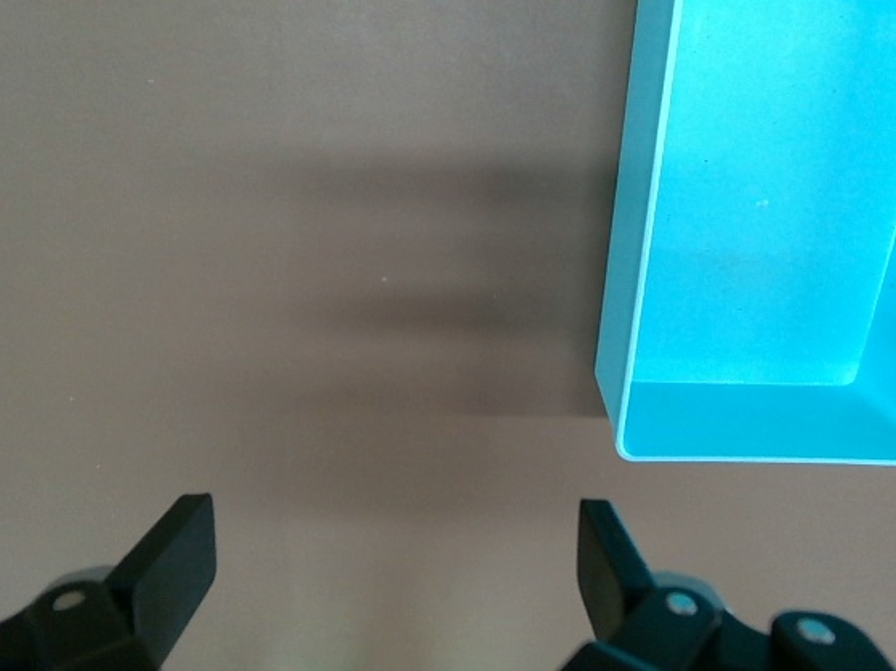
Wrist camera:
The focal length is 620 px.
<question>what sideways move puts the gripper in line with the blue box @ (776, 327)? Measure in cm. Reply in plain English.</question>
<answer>Close to 28.5 cm right.</answer>
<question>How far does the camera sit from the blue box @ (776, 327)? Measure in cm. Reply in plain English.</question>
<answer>It's about 50.2 cm away.</answer>
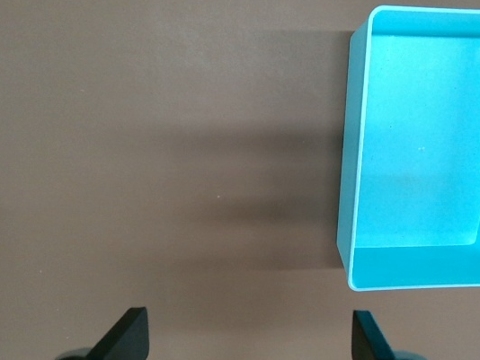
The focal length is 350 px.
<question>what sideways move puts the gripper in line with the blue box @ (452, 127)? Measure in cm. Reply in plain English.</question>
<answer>Close to 26.3 cm right.</answer>
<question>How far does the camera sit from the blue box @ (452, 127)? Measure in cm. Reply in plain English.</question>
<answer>It's about 48.8 cm away.</answer>
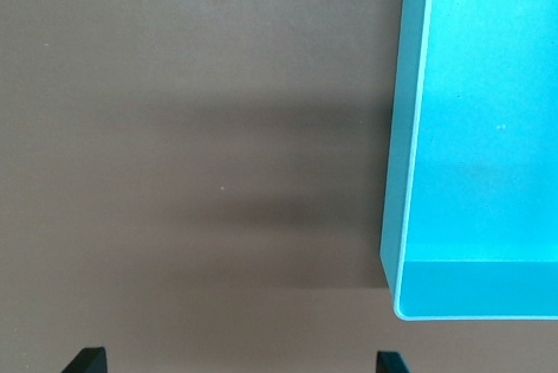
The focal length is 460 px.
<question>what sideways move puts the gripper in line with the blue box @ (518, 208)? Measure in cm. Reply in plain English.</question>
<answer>Close to 27.8 cm right.</answer>
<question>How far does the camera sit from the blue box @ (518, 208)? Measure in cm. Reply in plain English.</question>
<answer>It's about 49.6 cm away.</answer>
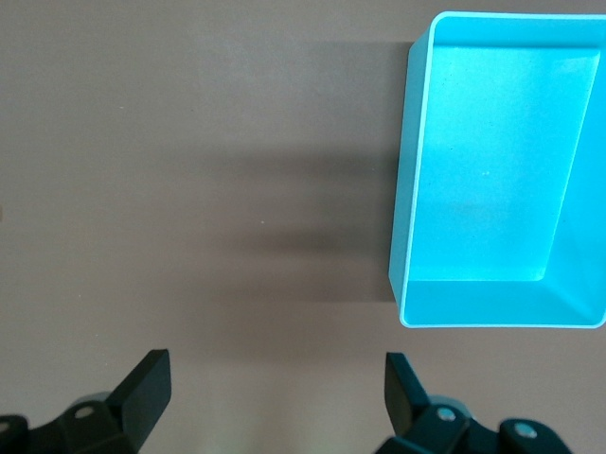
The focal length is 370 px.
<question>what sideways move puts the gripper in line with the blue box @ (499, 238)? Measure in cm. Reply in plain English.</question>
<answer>Close to 27.8 cm right.</answer>
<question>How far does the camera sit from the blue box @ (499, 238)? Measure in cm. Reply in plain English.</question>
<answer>It's about 49.6 cm away.</answer>
